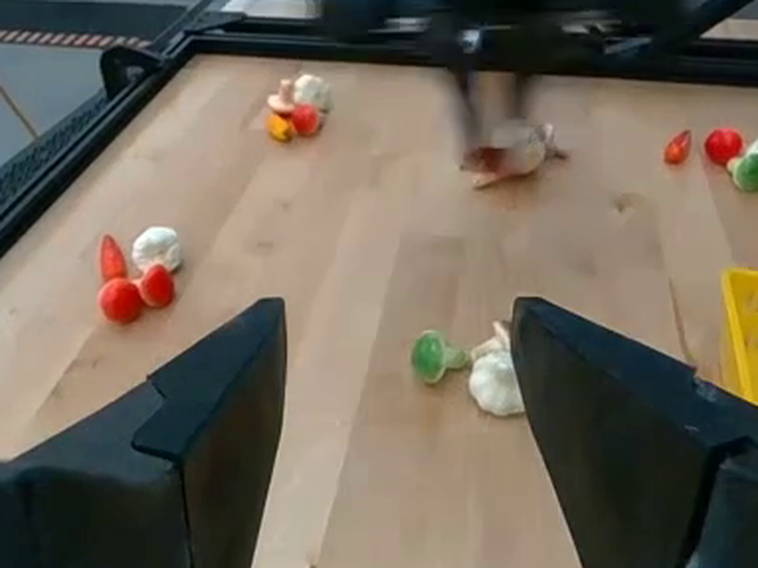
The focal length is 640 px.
EE-frame delta to the green-capped mushroom at (x=436, y=359): 44 mm to the right, 146 mm down and 230 mm forward
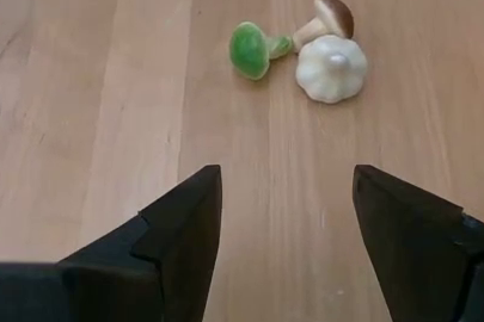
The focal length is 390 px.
EE-frame delta to the green-capped mushroom at (x=255, y=48): 10 mm to the left, 23 mm up and 106 mm forward
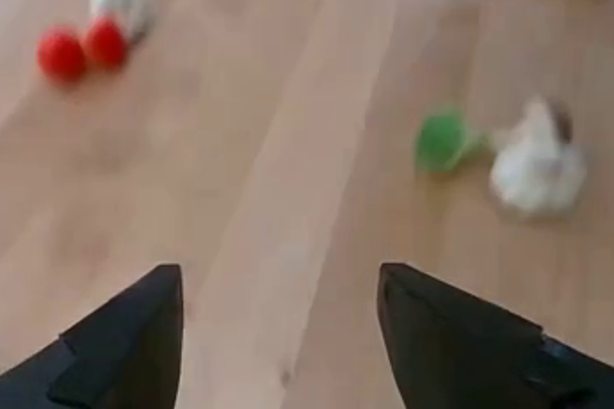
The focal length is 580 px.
EE-frame delta to the white garlic bulb at (x=118, y=0): 77 mm to the left, 50 mm up and 270 mm forward
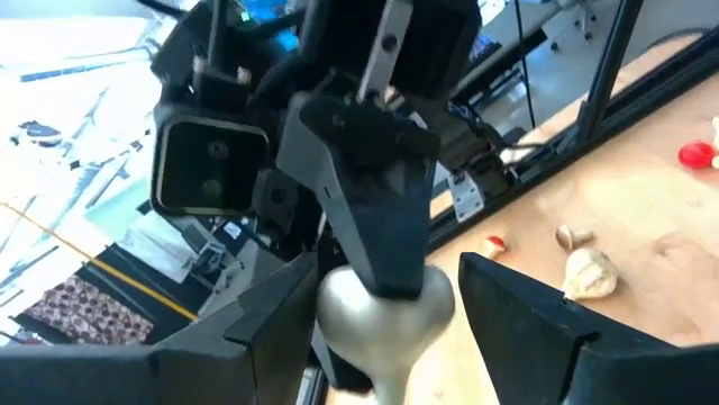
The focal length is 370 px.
EE-frame delta to the white garlic bulb at (x=590, y=270): 204 mm to the right, 117 mm down and 203 mm forward
